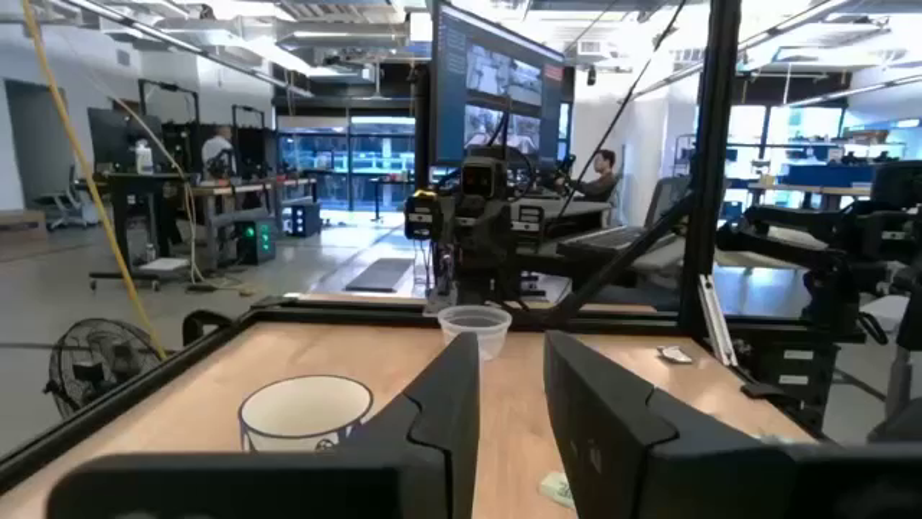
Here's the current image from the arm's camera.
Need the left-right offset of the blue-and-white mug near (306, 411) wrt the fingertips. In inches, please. 5.0 inches left
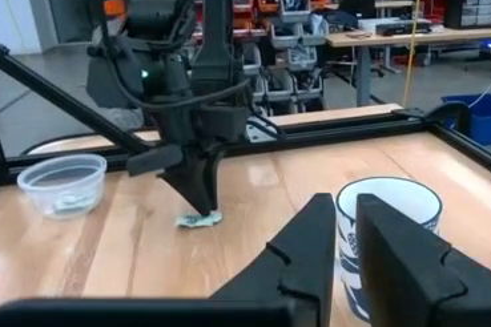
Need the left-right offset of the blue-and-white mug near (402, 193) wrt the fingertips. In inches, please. 3.0 inches right
